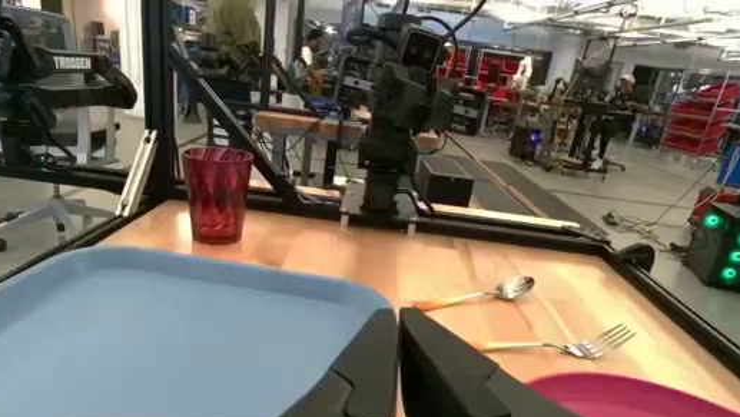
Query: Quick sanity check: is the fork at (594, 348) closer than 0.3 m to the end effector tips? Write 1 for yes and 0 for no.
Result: 0
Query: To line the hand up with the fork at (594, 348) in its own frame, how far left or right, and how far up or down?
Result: right 0.240 m / down 0.195 m
